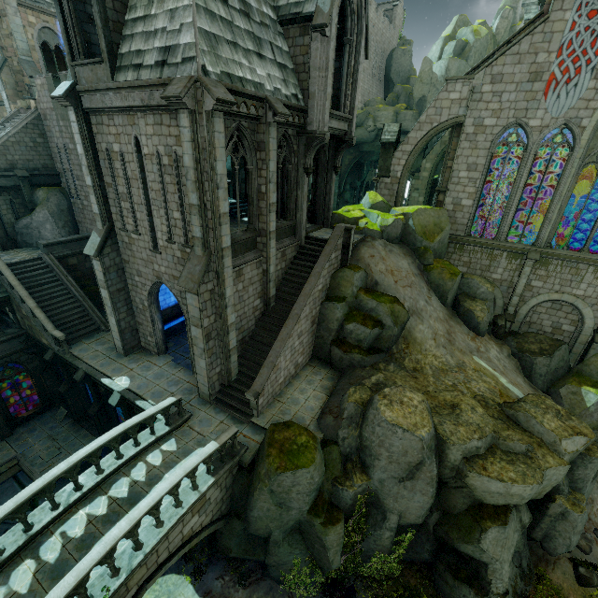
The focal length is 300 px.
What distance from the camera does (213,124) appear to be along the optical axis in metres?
9.63

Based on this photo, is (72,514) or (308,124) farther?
(308,124)

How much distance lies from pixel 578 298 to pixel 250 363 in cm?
2047

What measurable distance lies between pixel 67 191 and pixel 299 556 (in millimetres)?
27101

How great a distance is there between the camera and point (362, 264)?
17297 millimetres

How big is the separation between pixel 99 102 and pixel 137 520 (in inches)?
576

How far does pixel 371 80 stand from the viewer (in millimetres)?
44281

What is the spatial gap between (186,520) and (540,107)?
25803 mm

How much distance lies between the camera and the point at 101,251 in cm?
1442

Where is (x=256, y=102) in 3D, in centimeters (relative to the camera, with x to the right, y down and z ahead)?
(-163, -754, 1146)

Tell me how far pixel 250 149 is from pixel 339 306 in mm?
8599

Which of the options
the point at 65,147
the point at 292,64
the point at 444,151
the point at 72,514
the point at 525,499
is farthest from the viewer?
the point at 444,151

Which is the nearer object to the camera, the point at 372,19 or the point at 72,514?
the point at 72,514

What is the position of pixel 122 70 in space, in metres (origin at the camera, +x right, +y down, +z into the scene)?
(-6.35, -8.24, 10.78)

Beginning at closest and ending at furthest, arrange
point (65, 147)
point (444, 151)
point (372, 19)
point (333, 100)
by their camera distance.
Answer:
point (333, 100), point (65, 147), point (444, 151), point (372, 19)

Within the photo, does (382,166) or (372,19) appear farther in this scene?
(372,19)

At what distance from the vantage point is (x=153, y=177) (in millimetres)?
12047

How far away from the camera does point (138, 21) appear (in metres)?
10.5

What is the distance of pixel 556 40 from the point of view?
15.6m

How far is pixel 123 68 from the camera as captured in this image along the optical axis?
1076 cm

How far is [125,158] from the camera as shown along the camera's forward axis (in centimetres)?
1247

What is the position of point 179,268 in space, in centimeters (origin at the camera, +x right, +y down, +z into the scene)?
(-531, -135, 1332)

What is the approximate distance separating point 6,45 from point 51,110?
24.3 ft
